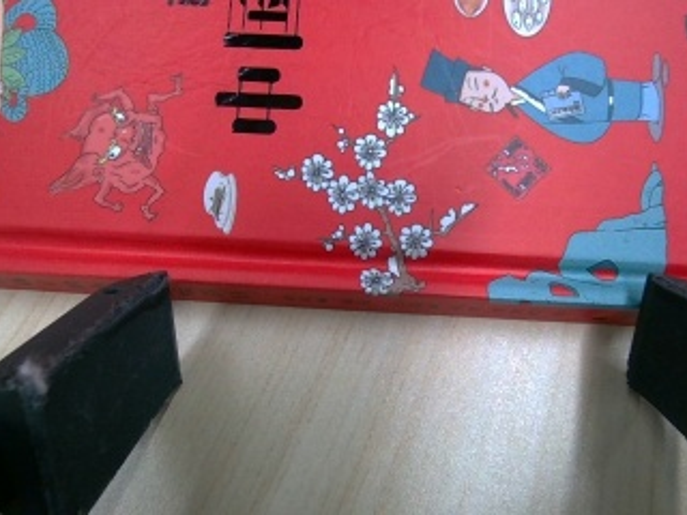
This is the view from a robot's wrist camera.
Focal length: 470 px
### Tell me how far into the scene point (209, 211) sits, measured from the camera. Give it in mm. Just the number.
91

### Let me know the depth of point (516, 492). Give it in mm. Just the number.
84

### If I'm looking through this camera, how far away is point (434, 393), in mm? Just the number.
93

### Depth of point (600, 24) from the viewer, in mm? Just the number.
90

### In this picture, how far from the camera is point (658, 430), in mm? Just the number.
88

